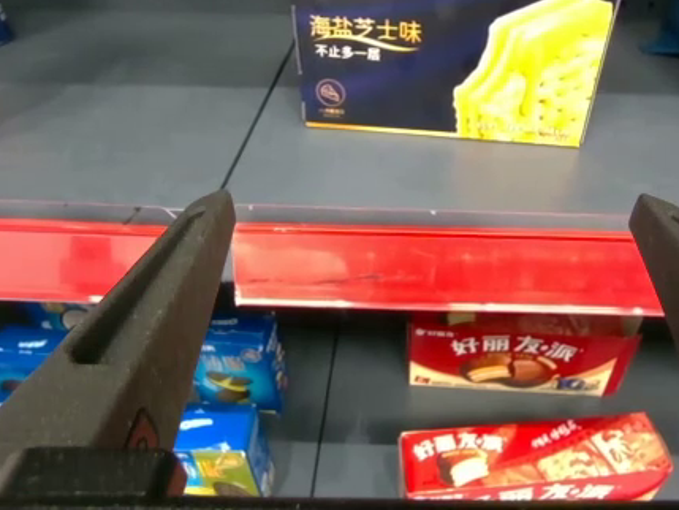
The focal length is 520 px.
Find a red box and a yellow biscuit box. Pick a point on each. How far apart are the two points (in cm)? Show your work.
Red box: pixel (576, 460), depth ~ 47.1 cm
Yellow biscuit box: pixel (453, 27), depth ~ 30.0 cm
Gap in the image plane ~ 35.5 cm
Depth gap = 47.1 - 30.0 = 17.1 cm
Straight-line distance = sqrt(gap in the image plane**2 + depth gap**2) = sqrt(35.5**2 + 17.1**2) = 39.4 cm
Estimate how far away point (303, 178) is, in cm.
28.0
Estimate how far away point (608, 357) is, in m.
0.609
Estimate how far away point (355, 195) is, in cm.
26.6
